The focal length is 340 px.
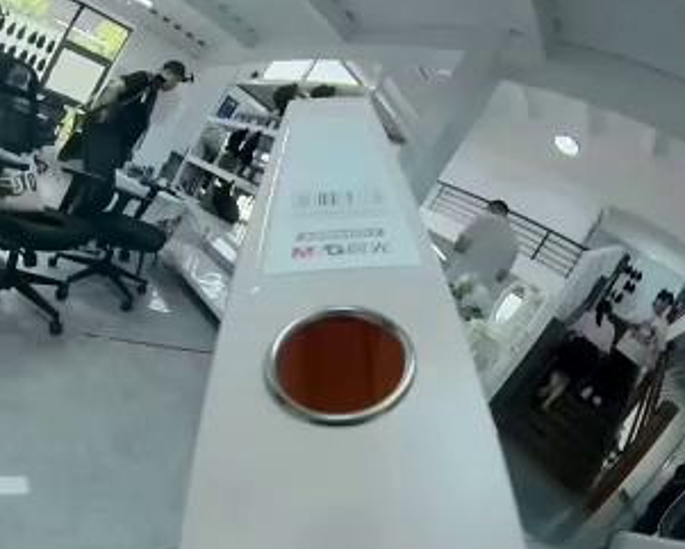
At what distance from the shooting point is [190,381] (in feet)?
5.20

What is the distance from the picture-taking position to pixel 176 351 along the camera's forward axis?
177.0 centimetres

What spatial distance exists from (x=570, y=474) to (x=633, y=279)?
5940 mm

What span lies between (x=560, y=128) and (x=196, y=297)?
8442mm

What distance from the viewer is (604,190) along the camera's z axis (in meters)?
6.77

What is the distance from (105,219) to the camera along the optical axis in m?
1.75

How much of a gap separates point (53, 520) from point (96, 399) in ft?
1.85

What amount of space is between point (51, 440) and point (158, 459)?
1.238ft

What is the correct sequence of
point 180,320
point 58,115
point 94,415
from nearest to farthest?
point 94,415
point 180,320
point 58,115

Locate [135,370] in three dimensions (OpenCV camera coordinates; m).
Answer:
(-0.976, 0.405, 1.418)

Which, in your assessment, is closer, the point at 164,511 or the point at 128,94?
the point at 164,511

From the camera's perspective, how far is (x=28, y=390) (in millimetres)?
934

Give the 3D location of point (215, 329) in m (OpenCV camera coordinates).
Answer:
(-0.912, 0.364, 2.354)

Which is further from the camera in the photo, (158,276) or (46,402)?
(158,276)

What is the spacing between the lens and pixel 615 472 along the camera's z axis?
91.35 inches

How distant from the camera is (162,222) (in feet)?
7.86

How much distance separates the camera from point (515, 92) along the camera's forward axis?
24.186 feet

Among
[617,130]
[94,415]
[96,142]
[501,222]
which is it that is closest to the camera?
[94,415]

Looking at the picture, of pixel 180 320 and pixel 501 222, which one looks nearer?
pixel 180 320

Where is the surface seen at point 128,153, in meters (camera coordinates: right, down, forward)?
(-1.634, -1.018, 2.493)

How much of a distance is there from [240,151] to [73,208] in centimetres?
123.2

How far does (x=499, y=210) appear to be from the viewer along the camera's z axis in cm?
278.6

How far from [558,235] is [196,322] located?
7463 millimetres
